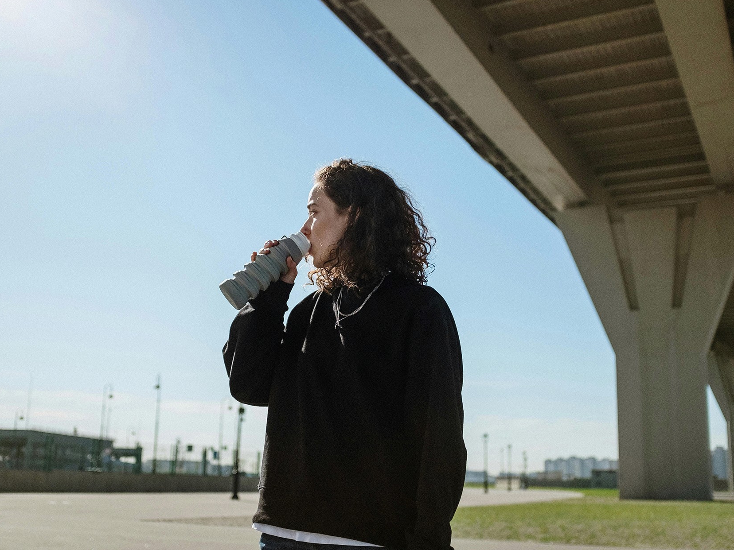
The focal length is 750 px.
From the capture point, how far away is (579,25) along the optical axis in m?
16.3

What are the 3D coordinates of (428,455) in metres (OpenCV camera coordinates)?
(0.14, 0.42, 1.76)

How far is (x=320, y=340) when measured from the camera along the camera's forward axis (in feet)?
6.71

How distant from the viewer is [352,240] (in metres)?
2.20

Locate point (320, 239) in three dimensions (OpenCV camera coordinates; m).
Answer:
(-0.14, -0.10, 2.23)

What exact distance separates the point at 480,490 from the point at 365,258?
2429 inches

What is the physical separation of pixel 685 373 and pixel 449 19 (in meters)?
16.8

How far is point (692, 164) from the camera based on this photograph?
22.8 m

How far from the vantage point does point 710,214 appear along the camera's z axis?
24.6 m

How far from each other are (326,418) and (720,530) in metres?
12.1

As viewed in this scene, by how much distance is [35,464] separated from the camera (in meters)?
28.5

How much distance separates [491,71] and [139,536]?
38.6 feet

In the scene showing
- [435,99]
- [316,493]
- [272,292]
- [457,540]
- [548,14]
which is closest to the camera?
[316,493]

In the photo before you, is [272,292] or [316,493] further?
[272,292]

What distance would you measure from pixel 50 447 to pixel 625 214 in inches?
859

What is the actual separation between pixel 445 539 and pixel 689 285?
26.2 metres

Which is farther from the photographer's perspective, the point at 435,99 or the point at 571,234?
the point at 571,234

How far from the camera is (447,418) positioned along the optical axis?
1.80 meters

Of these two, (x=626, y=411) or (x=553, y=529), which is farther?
(x=626, y=411)

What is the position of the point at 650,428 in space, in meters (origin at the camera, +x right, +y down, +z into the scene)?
(9.74, 5.29, 26.01)

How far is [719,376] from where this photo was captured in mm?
57222

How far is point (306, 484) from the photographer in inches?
72.5

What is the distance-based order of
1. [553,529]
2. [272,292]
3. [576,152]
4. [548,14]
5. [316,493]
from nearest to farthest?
1. [316,493]
2. [272,292]
3. [553,529]
4. [548,14]
5. [576,152]
